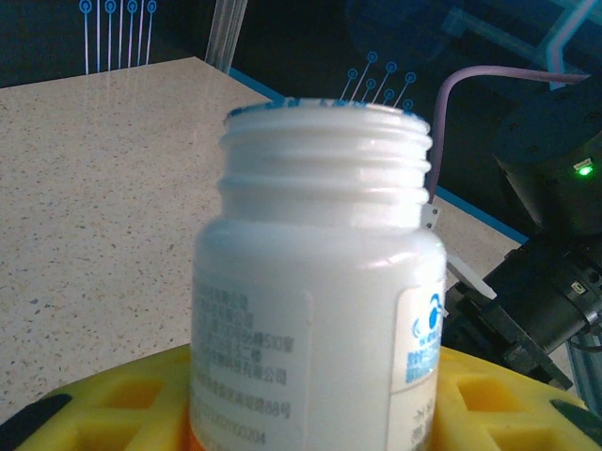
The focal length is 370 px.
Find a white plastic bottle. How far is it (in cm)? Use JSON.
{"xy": [321, 272], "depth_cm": 5.2}
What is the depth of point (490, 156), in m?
0.61
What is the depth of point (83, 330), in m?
0.25
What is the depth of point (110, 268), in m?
0.29
